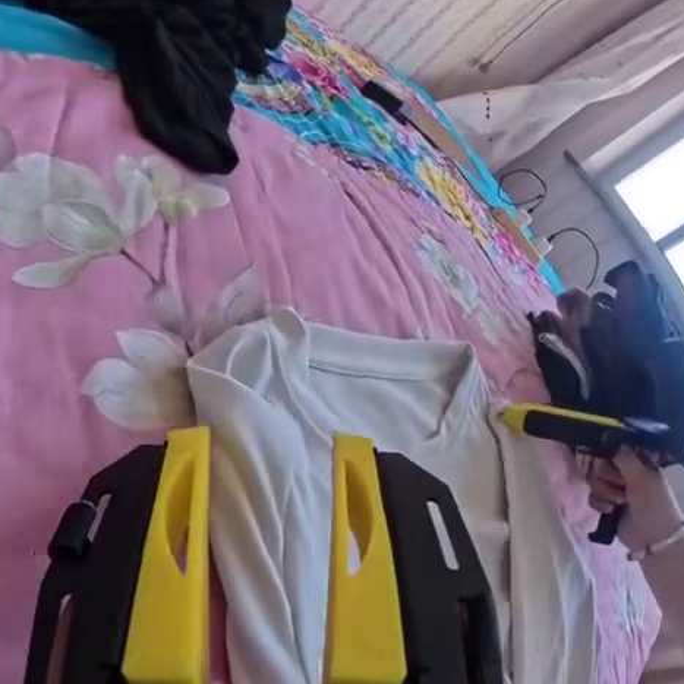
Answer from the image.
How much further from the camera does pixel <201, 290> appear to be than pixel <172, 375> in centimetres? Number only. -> 4.7
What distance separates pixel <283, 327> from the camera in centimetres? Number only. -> 27.6
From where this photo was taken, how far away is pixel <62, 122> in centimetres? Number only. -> 25.1
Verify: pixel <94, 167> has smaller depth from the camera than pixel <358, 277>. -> yes
